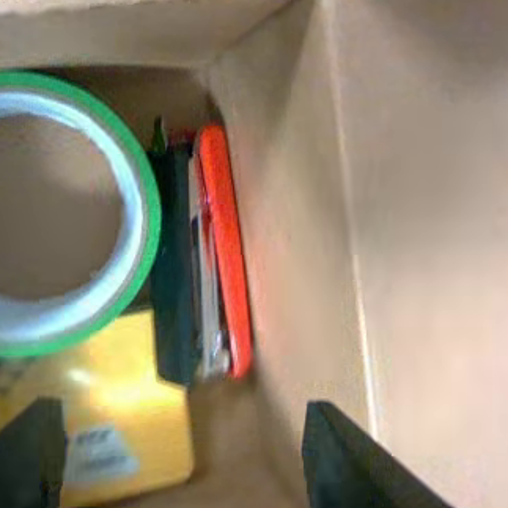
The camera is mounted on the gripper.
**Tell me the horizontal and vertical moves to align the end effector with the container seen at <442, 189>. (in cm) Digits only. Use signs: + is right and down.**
[6.9, -2.6]

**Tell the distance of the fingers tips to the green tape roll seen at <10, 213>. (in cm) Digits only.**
14.0

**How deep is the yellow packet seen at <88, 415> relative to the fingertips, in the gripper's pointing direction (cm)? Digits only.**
8.4

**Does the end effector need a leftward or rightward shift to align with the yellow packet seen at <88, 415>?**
left

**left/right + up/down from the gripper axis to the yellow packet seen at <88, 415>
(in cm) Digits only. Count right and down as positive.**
[-3.9, 8.0]

